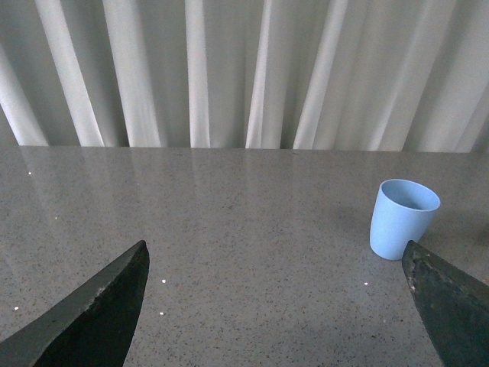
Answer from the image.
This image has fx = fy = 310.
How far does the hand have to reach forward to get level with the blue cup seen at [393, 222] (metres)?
0.248

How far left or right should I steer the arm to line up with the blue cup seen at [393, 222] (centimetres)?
right 18.9

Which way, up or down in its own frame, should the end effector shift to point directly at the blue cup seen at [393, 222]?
down

